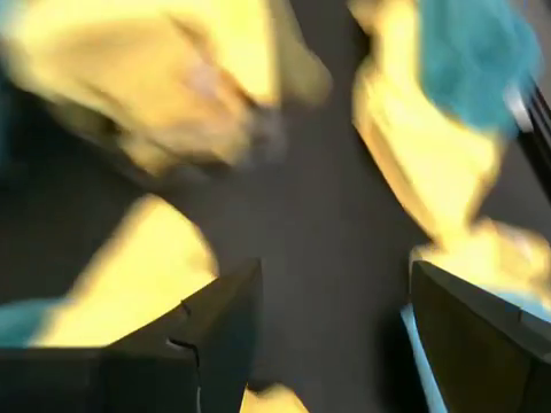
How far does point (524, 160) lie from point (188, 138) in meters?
0.364

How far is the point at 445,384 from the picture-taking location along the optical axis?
8.2 cm

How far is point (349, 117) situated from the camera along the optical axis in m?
0.383

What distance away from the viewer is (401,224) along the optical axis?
35.3cm

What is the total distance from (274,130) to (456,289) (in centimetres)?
30.1

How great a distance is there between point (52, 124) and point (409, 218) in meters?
0.336

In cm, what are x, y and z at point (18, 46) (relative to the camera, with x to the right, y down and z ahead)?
(-14.1, -8.9, 21.5)

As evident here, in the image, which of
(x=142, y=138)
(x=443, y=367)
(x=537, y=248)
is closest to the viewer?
(x=443, y=367)

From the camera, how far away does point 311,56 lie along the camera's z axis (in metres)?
0.400

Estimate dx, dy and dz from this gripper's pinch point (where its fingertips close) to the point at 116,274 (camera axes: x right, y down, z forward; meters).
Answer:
(-0.122, 0.025, 0.141)

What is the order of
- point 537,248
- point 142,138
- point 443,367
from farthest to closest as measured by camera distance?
point 537,248 → point 142,138 → point 443,367

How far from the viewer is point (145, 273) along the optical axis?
9.73 inches

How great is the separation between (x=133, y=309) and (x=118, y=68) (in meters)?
0.147

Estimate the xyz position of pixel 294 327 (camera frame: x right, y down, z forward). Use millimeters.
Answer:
(16, 102, 310)

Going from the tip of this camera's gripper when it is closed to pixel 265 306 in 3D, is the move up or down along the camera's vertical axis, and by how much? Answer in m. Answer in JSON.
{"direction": "down", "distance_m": 0.065}

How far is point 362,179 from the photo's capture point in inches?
14.27

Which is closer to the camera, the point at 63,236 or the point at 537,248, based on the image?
the point at 63,236

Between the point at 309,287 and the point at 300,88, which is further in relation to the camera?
the point at 300,88

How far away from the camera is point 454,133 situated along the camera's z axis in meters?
0.371

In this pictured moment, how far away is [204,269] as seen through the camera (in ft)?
0.893

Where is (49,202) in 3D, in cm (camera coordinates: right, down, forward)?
(-18.3, -0.3, 31.4)

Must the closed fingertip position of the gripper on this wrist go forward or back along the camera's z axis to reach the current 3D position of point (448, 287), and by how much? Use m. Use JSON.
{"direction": "back", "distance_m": 0.026}

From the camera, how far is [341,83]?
39.5cm

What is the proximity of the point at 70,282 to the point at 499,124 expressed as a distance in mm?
435

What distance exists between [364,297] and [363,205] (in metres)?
0.087

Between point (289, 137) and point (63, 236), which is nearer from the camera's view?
point (63, 236)

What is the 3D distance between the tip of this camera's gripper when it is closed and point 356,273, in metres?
0.234
